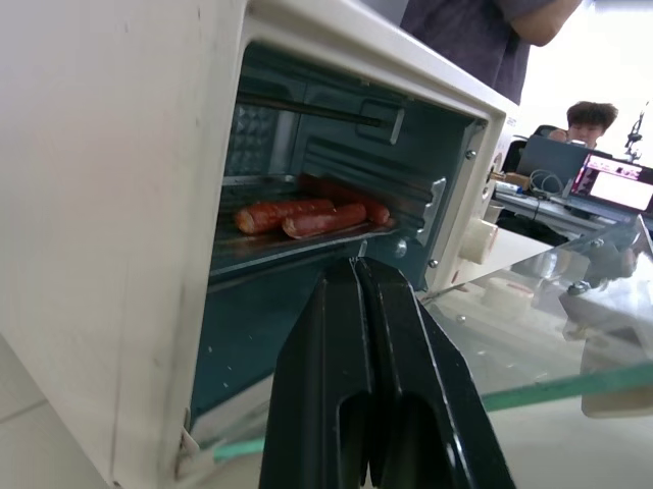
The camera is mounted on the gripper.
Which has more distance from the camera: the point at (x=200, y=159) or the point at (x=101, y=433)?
point at (x=101, y=433)

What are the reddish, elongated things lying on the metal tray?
They are sausages.

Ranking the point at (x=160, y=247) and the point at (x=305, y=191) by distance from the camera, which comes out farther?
point at (x=305, y=191)

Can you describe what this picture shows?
A black gripper points toward an open countertop oven with sausages on a metal tray inside, while people and laptops are visible in the background.

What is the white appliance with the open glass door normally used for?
Baking or heating food

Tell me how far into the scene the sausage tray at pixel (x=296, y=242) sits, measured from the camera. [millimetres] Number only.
313

